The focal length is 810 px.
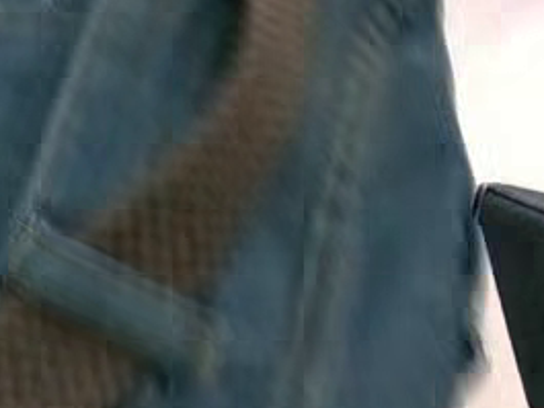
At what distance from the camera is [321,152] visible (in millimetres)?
221

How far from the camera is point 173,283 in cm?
19.3

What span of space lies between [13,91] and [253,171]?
70 mm

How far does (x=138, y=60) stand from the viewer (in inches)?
8.73

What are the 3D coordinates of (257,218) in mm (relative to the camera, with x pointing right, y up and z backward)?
(-4, -4, -208)

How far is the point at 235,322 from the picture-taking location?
0.642ft

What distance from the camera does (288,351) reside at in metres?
0.20

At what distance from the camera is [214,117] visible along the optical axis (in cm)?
21.1

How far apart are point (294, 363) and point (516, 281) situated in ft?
0.34

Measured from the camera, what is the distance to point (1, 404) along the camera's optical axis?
0.566 feet

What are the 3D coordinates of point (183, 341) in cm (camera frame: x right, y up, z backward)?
(-2.1, -3.2, -18.9)

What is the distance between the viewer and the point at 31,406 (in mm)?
174

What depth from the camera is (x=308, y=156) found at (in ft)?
0.72

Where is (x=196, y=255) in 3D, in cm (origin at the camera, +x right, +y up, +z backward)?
(-1.9, -1.2, -19.7)

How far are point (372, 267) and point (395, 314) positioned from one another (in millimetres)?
13

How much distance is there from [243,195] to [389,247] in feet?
0.13

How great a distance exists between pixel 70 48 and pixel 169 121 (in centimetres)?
3.7

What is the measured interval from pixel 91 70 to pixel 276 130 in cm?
5.3
